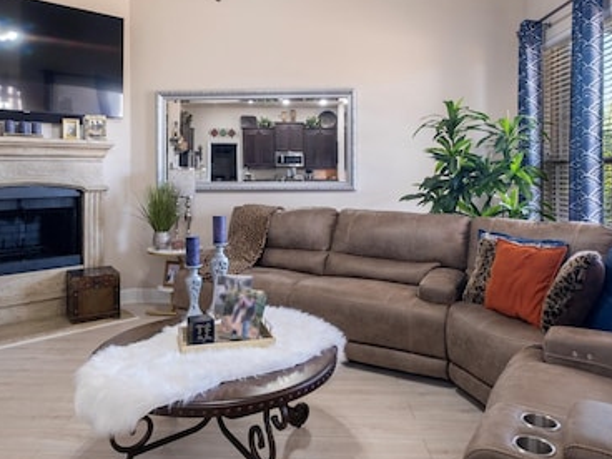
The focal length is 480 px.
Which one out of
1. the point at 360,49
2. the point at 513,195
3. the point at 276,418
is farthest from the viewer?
the point at 360,49

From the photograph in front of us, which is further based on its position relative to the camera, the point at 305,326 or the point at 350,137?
the point at 350,137

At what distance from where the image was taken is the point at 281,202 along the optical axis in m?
4.77

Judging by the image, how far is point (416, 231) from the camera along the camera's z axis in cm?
375

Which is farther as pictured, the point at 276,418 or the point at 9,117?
the point at 9,117

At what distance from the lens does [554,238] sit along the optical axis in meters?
2.97

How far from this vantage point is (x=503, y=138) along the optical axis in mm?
3946

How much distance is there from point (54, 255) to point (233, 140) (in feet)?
6.55

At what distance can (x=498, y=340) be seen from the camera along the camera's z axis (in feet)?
8.40

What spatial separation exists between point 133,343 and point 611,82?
3500mm

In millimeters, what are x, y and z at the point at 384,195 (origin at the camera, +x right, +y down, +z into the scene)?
(754, -343, 4723)

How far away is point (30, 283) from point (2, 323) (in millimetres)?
381

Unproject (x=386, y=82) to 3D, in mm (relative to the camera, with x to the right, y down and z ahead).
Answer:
(763, -1420, 4597)

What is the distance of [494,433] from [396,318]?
1.68 metres

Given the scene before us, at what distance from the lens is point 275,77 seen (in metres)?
4.62

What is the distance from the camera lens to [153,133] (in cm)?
469

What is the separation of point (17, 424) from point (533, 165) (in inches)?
164

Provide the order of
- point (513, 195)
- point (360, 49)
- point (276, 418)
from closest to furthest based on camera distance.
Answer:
point (276, 418)
point (513, 195)
point (360, 49)

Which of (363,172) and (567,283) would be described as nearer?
(567,283)

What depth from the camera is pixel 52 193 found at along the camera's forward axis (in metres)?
4.28

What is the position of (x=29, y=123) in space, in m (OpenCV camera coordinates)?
(-2.41, -0.92, 4.04)

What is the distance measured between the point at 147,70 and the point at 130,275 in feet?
6.73

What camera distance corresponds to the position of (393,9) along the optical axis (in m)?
4.52
